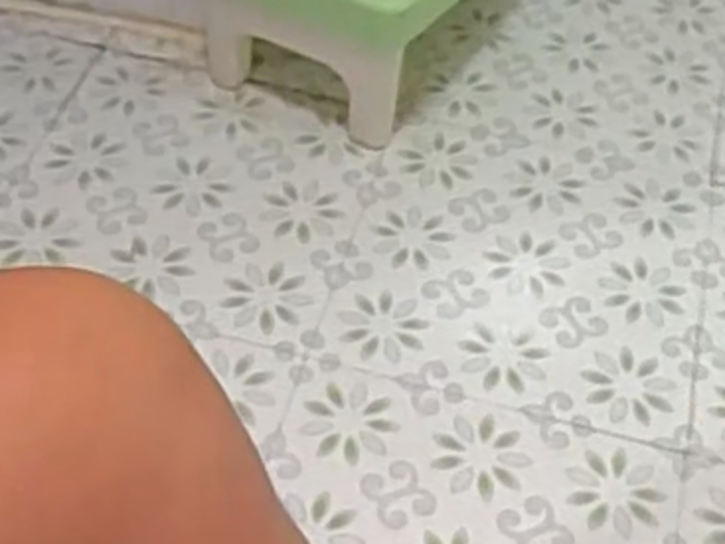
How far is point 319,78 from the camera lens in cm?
115.2

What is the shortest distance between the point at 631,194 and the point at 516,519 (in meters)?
0.363

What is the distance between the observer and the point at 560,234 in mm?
1041

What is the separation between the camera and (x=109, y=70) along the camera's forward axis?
1.159m

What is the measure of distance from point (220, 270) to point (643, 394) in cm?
36.1

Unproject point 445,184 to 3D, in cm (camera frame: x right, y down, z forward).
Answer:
(7.6, -8.0, 107.5)

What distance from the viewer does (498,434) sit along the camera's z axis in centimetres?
90.0

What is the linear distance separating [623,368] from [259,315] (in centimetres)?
29.9

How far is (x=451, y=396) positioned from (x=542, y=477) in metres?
0.097

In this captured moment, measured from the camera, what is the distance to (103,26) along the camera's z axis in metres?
1.184

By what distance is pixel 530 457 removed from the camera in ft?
2.913

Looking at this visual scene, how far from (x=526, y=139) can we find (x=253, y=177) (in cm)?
26.3

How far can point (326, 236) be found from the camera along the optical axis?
102.0cm

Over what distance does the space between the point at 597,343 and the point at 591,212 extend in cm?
14.9

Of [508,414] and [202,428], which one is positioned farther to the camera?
[508,414]

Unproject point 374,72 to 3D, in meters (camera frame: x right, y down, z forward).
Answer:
(0.011, -0.187, 1.098)

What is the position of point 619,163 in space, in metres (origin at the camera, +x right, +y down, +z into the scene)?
(0.243, -0.102, 1.106)

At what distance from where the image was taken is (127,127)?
110.1cm

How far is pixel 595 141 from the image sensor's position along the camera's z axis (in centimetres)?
112.1
